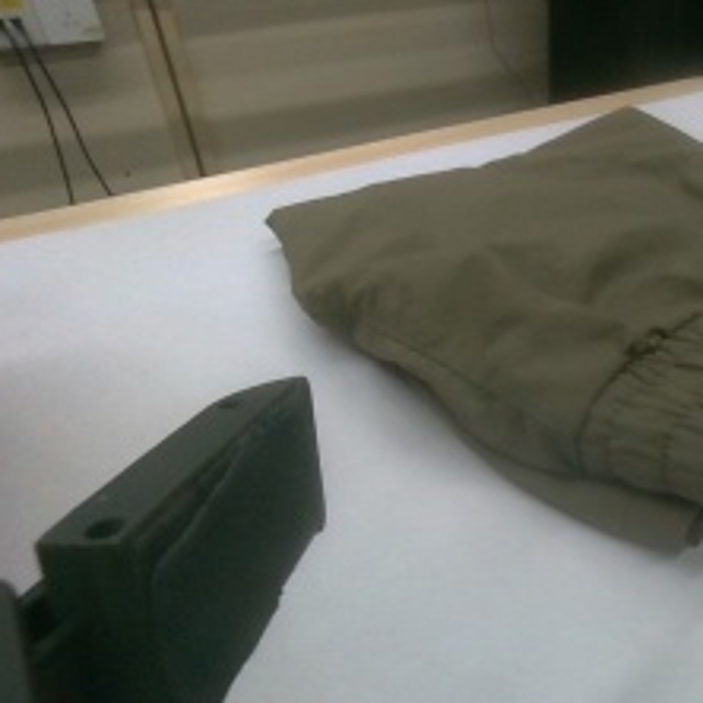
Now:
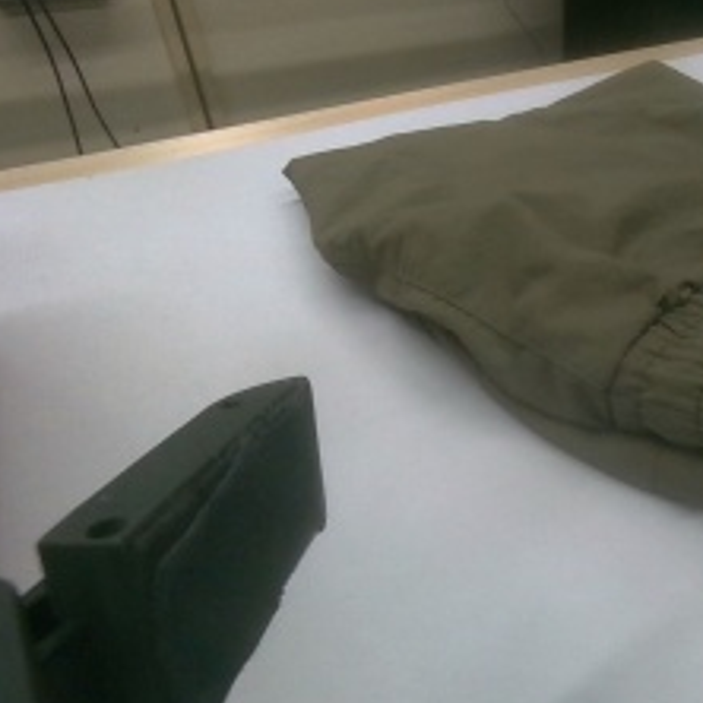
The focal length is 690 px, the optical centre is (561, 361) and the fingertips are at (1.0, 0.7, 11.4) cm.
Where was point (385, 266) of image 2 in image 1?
[362, 317]
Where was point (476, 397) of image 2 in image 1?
[451, 446]
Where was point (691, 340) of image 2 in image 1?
[658, 387]
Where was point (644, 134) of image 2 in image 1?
[619, 179]
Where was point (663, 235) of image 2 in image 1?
[634, 282]
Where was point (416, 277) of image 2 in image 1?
[391, 327]
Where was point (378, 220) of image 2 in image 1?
[355, 271]
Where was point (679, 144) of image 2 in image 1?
[653, 189]
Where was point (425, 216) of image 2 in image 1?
[400, 268]
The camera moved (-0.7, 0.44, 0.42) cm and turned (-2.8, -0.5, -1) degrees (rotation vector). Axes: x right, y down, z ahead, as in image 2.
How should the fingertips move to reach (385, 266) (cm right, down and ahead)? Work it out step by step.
Same point in image 1: (362, 317)
Lens distortion: small
With the camera's turn undone = (362, 317) rotated by (2.8, 0.5, 1) degrees = (369, 280)
Parallax in x = 369 - 385 = -16 px
Pixels from centre = 369 - 561 = -192 px
Depth = (focal length * move right - pixels from centre * move ahead) / parallax = (690 * (-0.7) - (-192) * 0.42) / (-16) = (-483 - (-80.64)) / (-16) = -402.36 / (-16) = 25.1 cm
Right of the camera = (x - centre x) * depth / focal length = (385 - 561) * 25.1 / 690 = -6.4 cm
Down from the camera = (y - centre y) * depth / focal length = (266 - 361) * 25.1 / 690 = -3.5 cm
Offset = (right, down, depth) - fingertips = (-6.4, -3.5, 25.1) - (1.0, 0.7, 11.4) = (-7.4, -4.2, 13.7) cm
Between the fingers? no
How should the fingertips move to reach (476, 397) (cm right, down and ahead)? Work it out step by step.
Same point in image 1: (451, 446)
Lens distortion: small
With the camera's turn undone = (451, 446) rotated by (2.8, 0.5, 1) degrees = (457, 410)
Parallax in x = 457 - 476 = -19 px
Pixels from centre = 457 - 561 = -104 px
Depth = (focal length * move right - pixels from centre * move ahead) / parallax = (690 * (-0.7) - (-104) * 0.42) / (-19) = (-483 - (-43.68)) / (-19) = -439.32 / (-19) = 23.1 cm
Right of the camera = (x - centre x) * depth / focal length = (476 - 561) * 23.1 / 690 = -2.8 cm
Down from the camera = (y - centre y) * depth / focal length = (397 - 361) * 23.1 / 690 = 1.2 cm
Offset = (right, down, depth) - fingertips = (-2.8, 1.2, 23.1) - (1.0, 0.7, 11.4) = (-3.8, 0.5, 11.7) cm
Between the fingers? no
